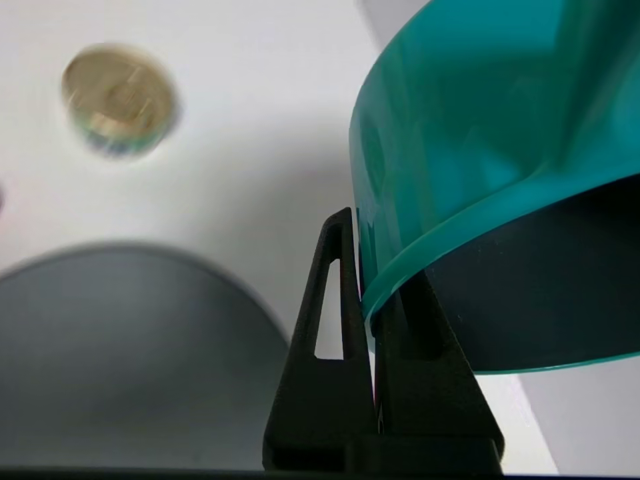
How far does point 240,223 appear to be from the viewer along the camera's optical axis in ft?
1.138

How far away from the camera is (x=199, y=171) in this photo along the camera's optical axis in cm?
34.2

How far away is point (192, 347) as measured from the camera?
0.287 metres

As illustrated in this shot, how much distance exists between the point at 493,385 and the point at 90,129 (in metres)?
0.417

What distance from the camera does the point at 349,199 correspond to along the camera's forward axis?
0.418 metres

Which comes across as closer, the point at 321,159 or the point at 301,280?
the point at 301,280

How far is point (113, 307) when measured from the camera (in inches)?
10.50

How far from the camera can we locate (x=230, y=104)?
1.239 feet

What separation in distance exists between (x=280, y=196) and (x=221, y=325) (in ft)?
0.414

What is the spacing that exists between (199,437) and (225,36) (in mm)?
335

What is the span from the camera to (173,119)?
343 millimetres

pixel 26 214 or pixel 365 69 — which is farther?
pixel 365 69

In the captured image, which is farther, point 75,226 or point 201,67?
point 201,67

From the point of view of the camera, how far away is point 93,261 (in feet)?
0.859

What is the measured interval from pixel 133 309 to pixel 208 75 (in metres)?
0.212

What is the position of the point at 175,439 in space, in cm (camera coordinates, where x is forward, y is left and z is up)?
(26.4, 8.9, -12.3)

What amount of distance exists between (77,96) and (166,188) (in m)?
0.082

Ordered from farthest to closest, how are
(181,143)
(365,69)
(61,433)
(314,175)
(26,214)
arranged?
(365,69) → (314,175) → (181,143) → (26,214) → (61,433)

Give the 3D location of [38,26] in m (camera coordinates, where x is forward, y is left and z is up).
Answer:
(0.311, 0.202, 0.153)

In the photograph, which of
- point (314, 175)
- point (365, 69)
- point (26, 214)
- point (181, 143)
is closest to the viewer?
point (26, 214)

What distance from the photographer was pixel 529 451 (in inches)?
16.89

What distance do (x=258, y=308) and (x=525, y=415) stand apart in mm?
311

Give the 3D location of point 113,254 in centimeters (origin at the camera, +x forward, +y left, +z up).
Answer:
(27.0, 12.9, -0.9)
